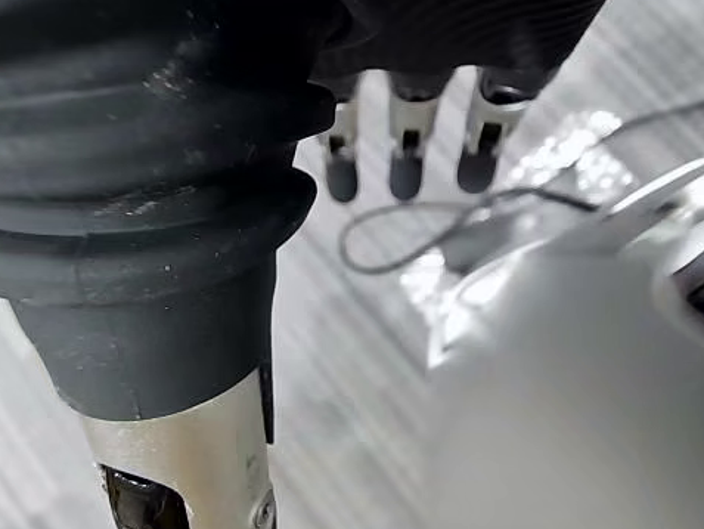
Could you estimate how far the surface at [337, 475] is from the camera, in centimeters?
61.9
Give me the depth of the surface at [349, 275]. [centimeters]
60.9
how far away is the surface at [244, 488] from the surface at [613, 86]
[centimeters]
60.1
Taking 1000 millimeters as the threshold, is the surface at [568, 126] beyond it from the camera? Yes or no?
no
